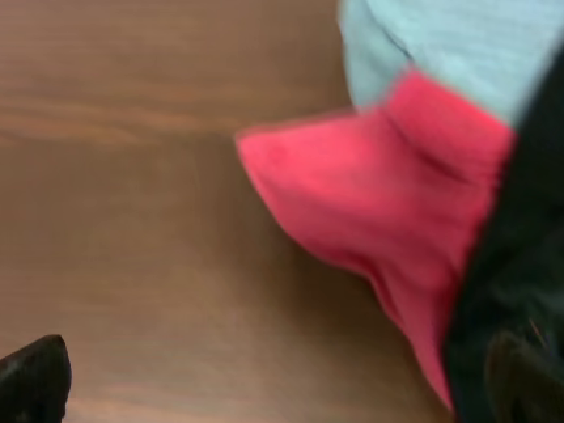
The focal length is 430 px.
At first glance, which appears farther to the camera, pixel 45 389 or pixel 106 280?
pixel 106 280

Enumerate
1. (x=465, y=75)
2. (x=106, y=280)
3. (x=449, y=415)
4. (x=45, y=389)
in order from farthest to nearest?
(x=465, y=75) → (x=106, y=280) → (x=449, y=415) → (x=45, y=389)

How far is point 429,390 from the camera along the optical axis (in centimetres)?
22.9

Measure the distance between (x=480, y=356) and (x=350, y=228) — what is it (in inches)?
3.78

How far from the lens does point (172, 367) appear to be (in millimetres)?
234

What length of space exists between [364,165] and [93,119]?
7.40 inches

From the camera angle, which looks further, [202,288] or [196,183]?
[196,183]

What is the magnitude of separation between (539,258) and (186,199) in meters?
0.205

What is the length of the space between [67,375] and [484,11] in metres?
0.355

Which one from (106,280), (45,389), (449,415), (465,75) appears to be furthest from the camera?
(465,75)

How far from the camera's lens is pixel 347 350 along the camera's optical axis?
23.6cm

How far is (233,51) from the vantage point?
1.027ft

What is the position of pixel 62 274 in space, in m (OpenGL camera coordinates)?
(-0.133, -0.038, -0.253)

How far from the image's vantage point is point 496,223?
23.8 centimetres

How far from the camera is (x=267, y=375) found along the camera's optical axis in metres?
0.232

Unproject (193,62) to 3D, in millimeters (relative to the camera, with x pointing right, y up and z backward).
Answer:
(-65, 109, -310)

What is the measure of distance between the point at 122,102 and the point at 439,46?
0.230 meters

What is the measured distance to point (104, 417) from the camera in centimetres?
22.4

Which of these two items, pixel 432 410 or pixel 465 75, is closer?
pixel 432 410

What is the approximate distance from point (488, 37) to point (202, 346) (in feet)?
0.956

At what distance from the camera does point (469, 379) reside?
0.210 m

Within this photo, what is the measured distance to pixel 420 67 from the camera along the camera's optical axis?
298mm

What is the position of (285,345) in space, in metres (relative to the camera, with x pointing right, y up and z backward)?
(0.002, -0.075, -0.237)
